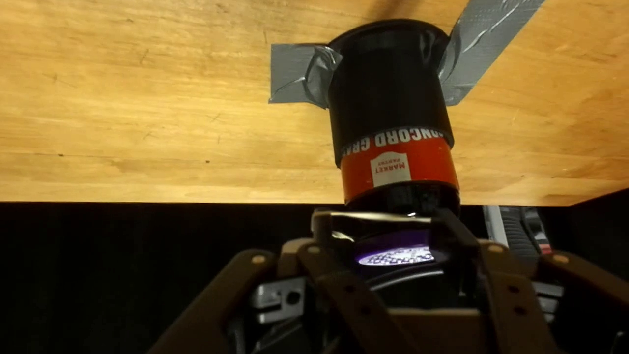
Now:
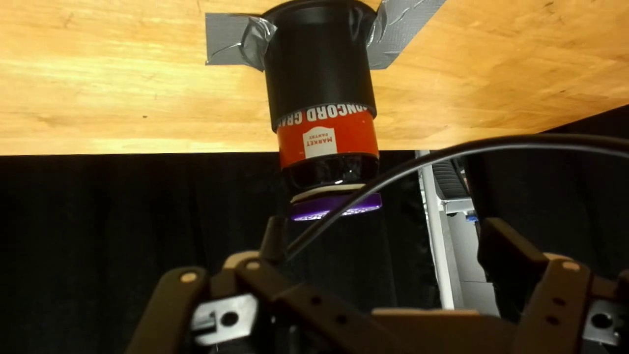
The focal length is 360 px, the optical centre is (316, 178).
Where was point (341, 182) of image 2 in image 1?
[415, 214]
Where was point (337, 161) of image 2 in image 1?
[411, 189]
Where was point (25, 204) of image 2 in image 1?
[94, 255]
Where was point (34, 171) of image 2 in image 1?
[106, 223]
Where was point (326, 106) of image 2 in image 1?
[397, 131]
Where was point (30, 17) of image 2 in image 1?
[110, 55]
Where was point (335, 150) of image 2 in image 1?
[408, 177]
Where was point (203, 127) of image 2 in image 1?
[262, 174]
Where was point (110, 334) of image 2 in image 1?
out of view
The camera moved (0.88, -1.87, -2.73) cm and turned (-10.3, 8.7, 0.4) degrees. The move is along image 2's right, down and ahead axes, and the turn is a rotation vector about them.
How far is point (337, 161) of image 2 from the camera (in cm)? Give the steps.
In image 1: (411, 189)
Lens distortion: small
Corrected for the turn = (411, 189) rotated by (10.3, -8.7, -0.4) degrees = (355, 124)
Parallax in y = 124 - 161 = -37 px
Pixels from centre = 124 - 178 = -54 px
Depth = (focal length × move down - pixels from centre × move ahead) / parallax = (360 × (-1.87) - (-54) × (-2.73)) / (-37) = (-673.2 - 147.42) / (-37) = -820.62 / (-37) = 22.2 cm
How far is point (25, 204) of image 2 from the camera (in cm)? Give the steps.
In image 1: (94, 255)
Lens distortion: small
Corrected for the turn = (94, 255) rotated by (10.3, -8.7, -0.4) degrees = (17, 196)
Parallax in x = 17 - 25 = -8 px, too small to triangulate
Depth ≈ 66.9 cm
